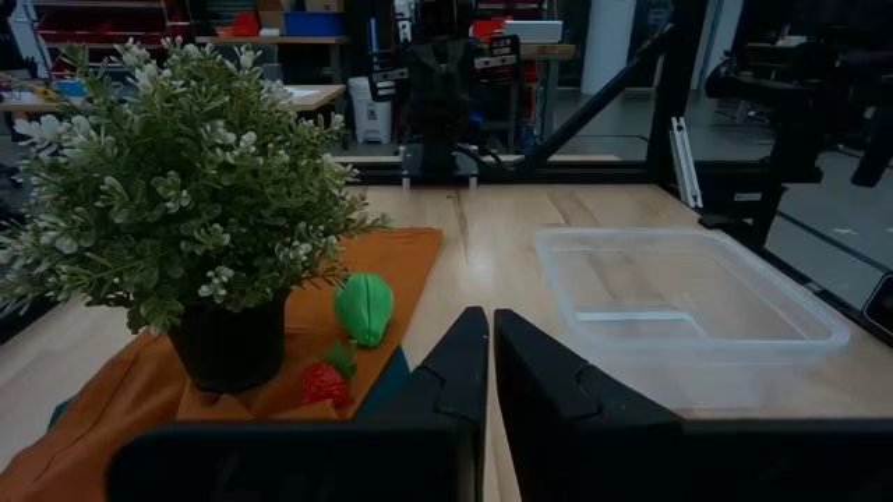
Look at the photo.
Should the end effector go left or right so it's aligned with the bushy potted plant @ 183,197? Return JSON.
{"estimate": "left"}
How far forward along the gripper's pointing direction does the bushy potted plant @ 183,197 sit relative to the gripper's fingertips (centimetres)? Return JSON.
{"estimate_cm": 10.7}
